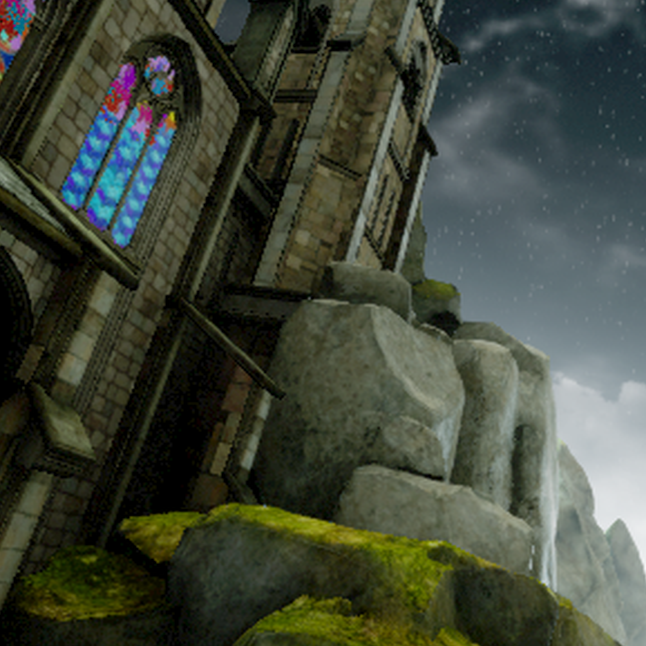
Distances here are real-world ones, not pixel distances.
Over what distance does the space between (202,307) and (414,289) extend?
11.5 meters

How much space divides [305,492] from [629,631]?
221 ft

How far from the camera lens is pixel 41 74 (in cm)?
1362

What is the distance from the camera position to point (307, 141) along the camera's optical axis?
22.4 metres

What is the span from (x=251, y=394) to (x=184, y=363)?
409cm

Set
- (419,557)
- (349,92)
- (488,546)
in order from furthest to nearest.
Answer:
1. (349,92)
2. (488,546)
3. (419,557)

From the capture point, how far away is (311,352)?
18.3 m

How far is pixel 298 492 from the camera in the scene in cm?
1705

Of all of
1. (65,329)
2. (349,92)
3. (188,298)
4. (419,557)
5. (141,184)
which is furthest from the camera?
(349,92)

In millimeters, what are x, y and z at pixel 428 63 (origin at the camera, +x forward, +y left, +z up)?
(27714, -4226, 10437)

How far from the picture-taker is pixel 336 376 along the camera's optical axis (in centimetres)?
1780

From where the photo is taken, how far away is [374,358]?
17.7 meters

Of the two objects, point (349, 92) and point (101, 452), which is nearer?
point (101, 452)

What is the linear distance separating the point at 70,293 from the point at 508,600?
7.78 m

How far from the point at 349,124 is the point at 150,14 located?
343 inches

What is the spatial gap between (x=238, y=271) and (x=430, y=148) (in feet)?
34.2

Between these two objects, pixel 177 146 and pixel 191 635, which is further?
pixel 177 146

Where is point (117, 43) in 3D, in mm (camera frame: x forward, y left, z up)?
(15354, 4445, 6122)

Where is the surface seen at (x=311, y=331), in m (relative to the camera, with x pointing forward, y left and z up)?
(18.61, 0.26, -0.16)

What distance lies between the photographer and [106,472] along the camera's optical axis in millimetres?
16854

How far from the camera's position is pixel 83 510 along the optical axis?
16.6 meters

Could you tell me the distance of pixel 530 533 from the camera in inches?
607
